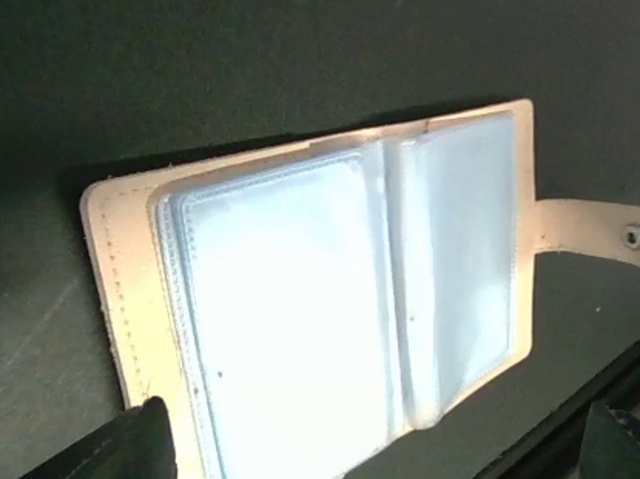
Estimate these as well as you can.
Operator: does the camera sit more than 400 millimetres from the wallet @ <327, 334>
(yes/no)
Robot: No
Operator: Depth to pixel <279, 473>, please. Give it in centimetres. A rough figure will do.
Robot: Around 17 centimetres
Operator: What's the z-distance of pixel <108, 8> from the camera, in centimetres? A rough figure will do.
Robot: Around 13 centimetres
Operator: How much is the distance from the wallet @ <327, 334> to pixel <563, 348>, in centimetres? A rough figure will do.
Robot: Around 15 centimetres
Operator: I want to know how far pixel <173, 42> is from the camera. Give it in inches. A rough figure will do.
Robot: Around 5 inches
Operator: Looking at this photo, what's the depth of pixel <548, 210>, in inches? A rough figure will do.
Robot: Around 9 inches
